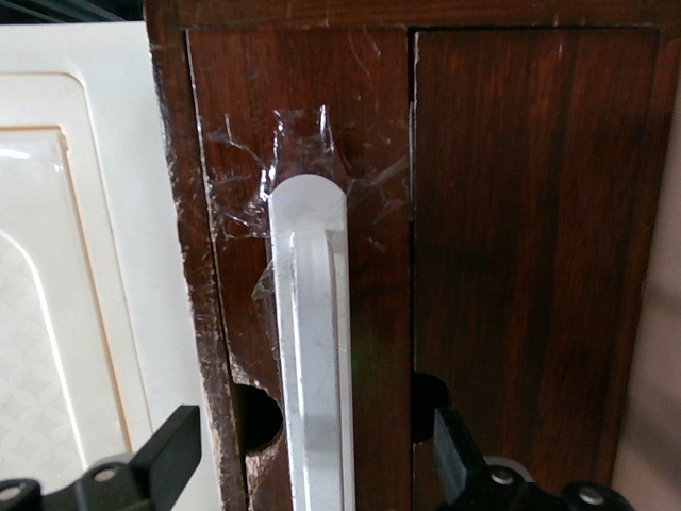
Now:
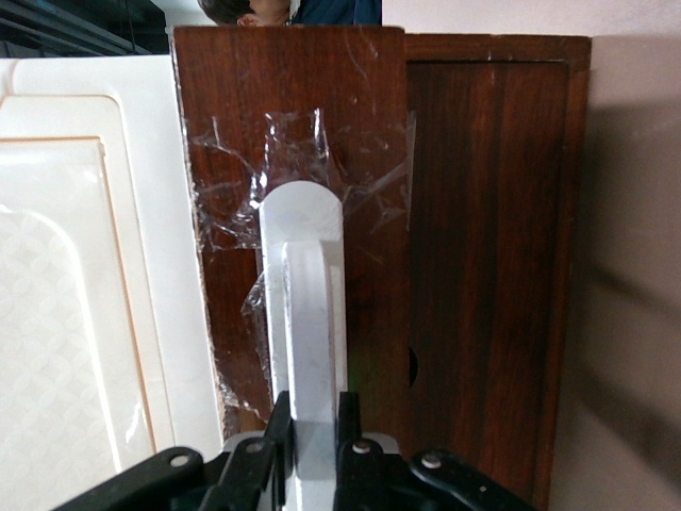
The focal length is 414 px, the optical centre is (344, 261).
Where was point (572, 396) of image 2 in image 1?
[639, 441]
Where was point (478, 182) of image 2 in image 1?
[535, 183]
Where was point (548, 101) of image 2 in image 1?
[630, 79]
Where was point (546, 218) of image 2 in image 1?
[617, 228]
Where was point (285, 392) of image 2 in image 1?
moved
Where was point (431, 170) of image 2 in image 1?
[477, 169]
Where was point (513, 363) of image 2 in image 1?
[566, 400]
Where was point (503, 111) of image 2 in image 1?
[571, 92]
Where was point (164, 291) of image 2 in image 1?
[146, 315]
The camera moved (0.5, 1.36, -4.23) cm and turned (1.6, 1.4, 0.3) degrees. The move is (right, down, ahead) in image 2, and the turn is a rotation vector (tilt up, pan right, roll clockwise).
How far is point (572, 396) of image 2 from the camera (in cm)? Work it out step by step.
Same point in image 1: (639, 441)
Lens distortion: small
With the camera's turn undone = (639, 441) rotated by (-1.6, -1.4, -0.3) degrees = (629, 450)
Parallax in x = 629 − 572 = 57 px
Pixels from centre = 629 − 344 = 285 px
Depth = (focal length × move right − pixels from centre × move ahead) / parallax = (414 × 0.5 − 285 × (-4.23)) / 57 = (207 − (-1205.55)) / 57 = 1412.55 / 57 = 24.8 cm
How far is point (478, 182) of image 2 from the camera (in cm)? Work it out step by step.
Same point in image 1: (535, 183)
Lens distortion: small
With the camera's turn undone = (535, 183) rotated by (-1.6, -1.4, -0.3) degrees = (522, 195)
Parallax in x = 522 − 478 = 44 px
Pixels from centre = 522 − 344 = 178 px
Depth = (focal length × move right − pixels from centre × move ahead) / parallax = (414 × 0.5 − 178 × (-4.23)) / 44 = (207 − (-752.94)) / 44 = 959.94 / 44 = 21.8 cm
